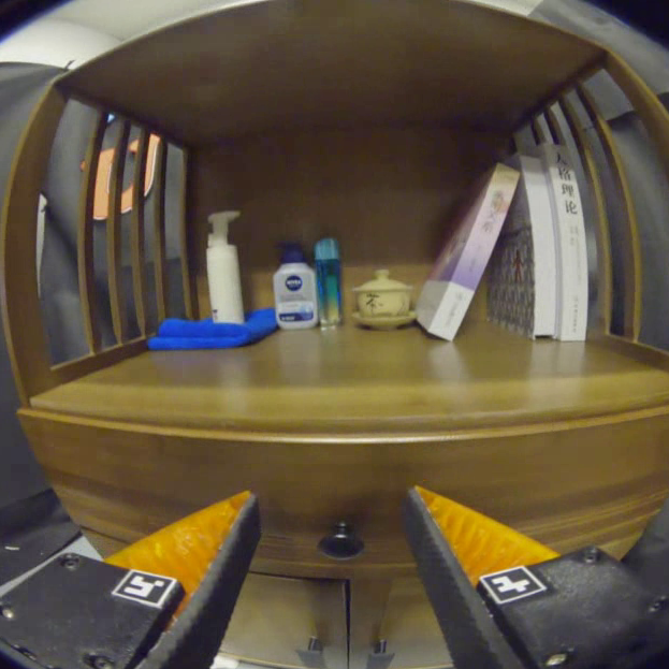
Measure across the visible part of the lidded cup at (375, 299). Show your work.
Real span: about 7.8 cm
Opposite edges: (353, 302), (413, 296)
Span in the image = sqrt((413 - 353)^2 + (302 - 296)^2) = 60 px
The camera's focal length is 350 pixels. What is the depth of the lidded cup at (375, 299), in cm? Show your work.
Depth = focal length * real span / span in the image = 350 * 7.8 / 60 = 45.5 cm
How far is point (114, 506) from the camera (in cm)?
19.7
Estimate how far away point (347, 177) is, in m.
0.454
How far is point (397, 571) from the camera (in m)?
0.182
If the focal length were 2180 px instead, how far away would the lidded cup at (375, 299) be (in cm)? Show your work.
Depth = focal length * real span / span in the image = 2180 * 7.8 / 60 = 283.4 cm
